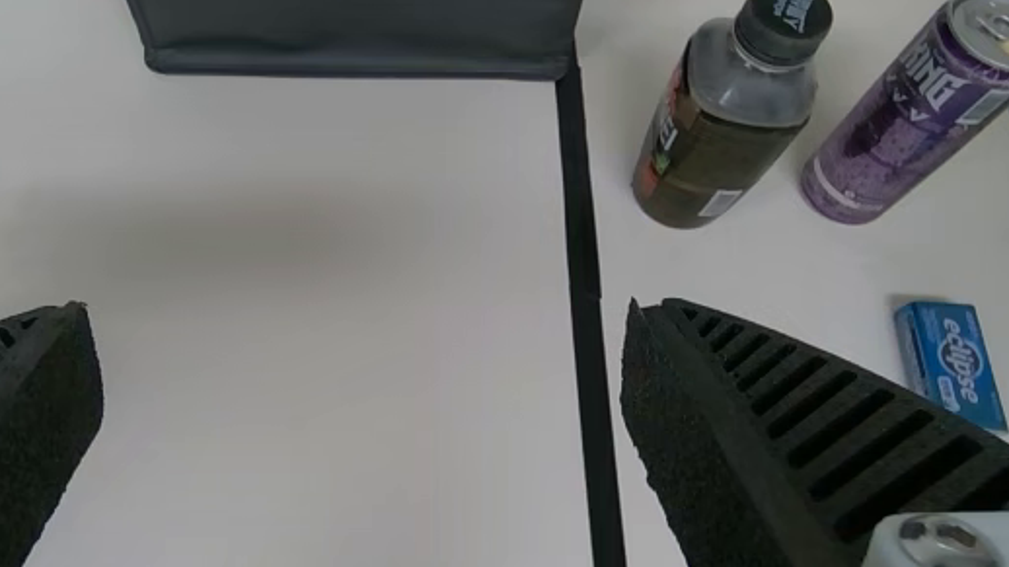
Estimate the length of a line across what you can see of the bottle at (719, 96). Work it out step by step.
Physical size ≈ 6.8 cm
Endpoints: (675, 74), (795, 134)
Size in pixels = √((795 − 675)² + (134 − 74)²) = 134 px
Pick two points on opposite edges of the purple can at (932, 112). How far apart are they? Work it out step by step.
Physical size ≈ 5.7 cm
Endpoints: (891, 65), (962, 145)
Size in pixels = √((962 − 891)² + (145 − 65)²) = 107 px
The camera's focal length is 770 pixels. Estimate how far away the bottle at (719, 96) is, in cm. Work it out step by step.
Depth = focal length × physical size / size in pixels = 770 × 6.8 / 134 = 39.1 cm
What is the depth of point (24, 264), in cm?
47.7
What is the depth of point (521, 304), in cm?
47.0
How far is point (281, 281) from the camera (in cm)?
47.4
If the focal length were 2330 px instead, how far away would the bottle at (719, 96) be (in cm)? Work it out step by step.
Depth = focal length × physical size / size in pixels = 2330 × 6.8 / 134 = 118.2 cm
